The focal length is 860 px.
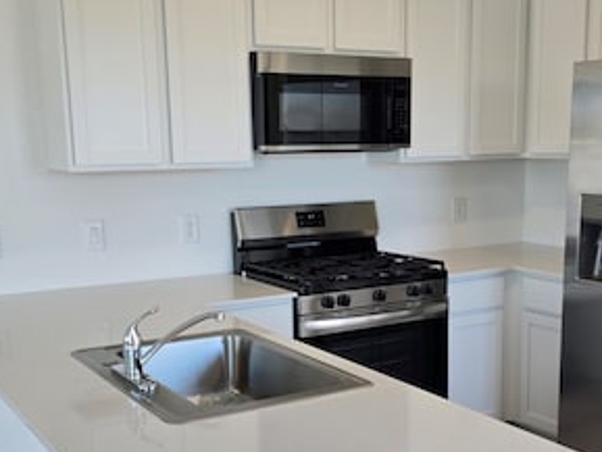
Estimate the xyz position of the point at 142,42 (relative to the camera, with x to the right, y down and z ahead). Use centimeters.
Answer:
(-58, -67, 331)

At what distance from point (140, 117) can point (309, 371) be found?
58.0 inches

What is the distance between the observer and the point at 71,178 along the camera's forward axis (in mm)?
3549

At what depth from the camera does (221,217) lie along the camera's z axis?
3.84 metres

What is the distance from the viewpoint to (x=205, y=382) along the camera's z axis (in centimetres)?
256

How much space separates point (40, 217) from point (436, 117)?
1.78 metres

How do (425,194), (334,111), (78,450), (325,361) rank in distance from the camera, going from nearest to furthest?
(78,450), (325,361), (334,111), (425,194)

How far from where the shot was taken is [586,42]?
3.87m

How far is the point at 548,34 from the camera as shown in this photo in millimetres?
4070

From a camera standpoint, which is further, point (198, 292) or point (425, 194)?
point (425, 194)

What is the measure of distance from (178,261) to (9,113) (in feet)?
2.90

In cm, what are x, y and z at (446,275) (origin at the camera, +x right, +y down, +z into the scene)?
(63, 22, 370)

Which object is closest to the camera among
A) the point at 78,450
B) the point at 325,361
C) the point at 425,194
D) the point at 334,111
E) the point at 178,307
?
the point at 78,450

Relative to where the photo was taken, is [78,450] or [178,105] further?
[178,105]

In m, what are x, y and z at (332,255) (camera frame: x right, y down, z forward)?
(0.15, 0.14, 4.04)

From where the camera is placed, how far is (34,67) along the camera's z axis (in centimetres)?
343

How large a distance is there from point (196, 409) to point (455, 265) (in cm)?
227

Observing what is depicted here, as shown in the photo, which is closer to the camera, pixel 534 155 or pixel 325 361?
pixel 325 361

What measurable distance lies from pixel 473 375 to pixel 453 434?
224 cm

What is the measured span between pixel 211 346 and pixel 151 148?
1.08 m

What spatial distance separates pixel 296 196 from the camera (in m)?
4.02

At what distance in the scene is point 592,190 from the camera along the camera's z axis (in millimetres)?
3317

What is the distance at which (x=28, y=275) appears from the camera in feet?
11.4
